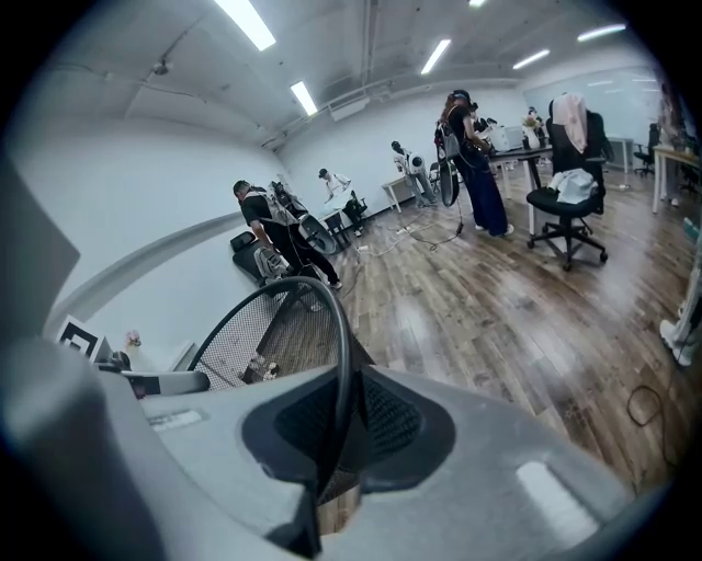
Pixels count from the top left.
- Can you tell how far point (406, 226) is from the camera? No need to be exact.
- 2.7 m
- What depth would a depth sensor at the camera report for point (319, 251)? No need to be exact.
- 1.7 m
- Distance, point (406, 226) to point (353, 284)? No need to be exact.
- 1.6 m
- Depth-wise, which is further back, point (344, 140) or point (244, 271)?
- point (344, 140)
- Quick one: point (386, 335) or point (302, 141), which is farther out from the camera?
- point (302, 141)
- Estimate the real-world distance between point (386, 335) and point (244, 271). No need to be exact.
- 1.8 m
